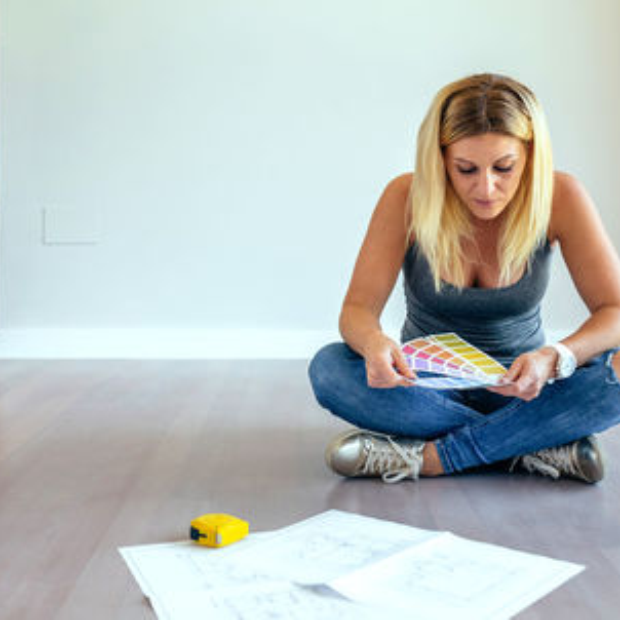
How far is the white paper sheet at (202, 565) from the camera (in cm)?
124.7
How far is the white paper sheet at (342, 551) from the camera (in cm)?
133.9
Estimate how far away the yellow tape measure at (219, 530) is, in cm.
133.7
